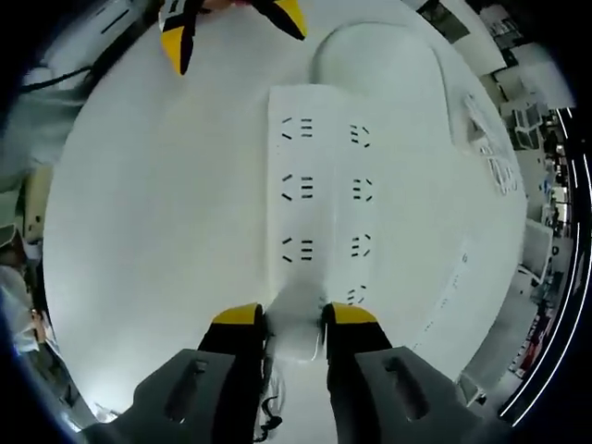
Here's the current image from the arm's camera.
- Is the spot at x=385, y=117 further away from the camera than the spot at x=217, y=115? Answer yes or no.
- Yes.
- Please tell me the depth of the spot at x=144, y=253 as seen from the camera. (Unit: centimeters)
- 15.0 centimetres.
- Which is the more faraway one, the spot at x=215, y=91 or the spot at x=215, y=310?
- The spot at x=215, y=310.
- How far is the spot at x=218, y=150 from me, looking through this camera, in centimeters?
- 15.3 centimetres.
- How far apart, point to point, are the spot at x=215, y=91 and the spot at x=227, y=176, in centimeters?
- 8.7 centimetres.
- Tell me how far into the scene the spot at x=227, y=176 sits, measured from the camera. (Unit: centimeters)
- 15.7 centimetres.
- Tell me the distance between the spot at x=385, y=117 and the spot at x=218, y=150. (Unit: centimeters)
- 17.5 centimetres.
